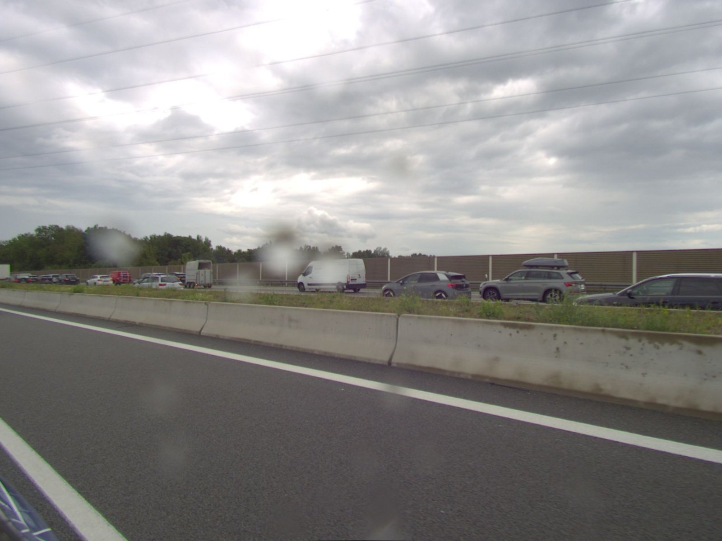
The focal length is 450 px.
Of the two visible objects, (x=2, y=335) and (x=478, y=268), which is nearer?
(x=2, y=335)

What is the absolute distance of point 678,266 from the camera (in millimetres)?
28244

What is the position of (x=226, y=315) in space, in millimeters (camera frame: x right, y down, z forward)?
(-3189, 1032, 10662)

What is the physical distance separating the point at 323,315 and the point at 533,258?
94.7 feet

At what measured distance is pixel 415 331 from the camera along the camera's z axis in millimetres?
7065

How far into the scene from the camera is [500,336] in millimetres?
6131

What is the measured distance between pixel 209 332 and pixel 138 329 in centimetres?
321

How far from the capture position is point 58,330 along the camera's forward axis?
12.7 metres

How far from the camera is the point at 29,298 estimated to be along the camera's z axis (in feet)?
74.2

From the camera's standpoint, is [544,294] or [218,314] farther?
[544,294]

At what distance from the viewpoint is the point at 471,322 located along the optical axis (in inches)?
253

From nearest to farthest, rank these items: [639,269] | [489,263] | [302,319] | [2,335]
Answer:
[302,319] → [2,335] → [639,269] → [489,263]

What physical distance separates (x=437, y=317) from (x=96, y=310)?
14068mm

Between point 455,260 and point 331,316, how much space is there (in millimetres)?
30770

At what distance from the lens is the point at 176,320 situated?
1218 centimetres

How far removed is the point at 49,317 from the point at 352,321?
14991mm

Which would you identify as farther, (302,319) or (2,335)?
(2,335)

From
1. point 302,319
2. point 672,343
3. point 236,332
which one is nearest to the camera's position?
point 672,343

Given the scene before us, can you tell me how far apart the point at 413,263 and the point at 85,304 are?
27923mm

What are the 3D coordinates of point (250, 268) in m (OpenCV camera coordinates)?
(-13.94, -0.18, 56.77)

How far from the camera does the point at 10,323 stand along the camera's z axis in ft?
49.9

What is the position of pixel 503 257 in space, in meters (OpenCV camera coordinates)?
(11.20, -1.01, 35.27)

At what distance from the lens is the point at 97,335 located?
11.7m
